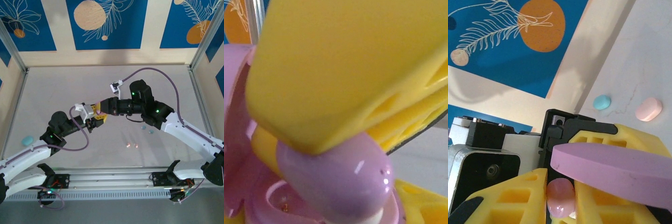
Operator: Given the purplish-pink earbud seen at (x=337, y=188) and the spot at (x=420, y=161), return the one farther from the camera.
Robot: The spot at (x=420, y=161).
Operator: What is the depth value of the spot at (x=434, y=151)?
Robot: ~58.0 cm.
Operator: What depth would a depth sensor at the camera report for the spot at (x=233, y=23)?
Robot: ~75.2 cm.
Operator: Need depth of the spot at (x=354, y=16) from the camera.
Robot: ~3.3 cm.
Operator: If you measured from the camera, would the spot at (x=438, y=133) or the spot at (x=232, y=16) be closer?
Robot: The spot at (x=438, y=133).
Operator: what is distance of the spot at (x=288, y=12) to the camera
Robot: ~3.5 cm.
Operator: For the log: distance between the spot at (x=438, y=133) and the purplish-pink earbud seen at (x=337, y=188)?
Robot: ~65.3 cm.
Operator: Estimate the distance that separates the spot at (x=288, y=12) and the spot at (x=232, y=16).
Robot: ~81.2 cm.
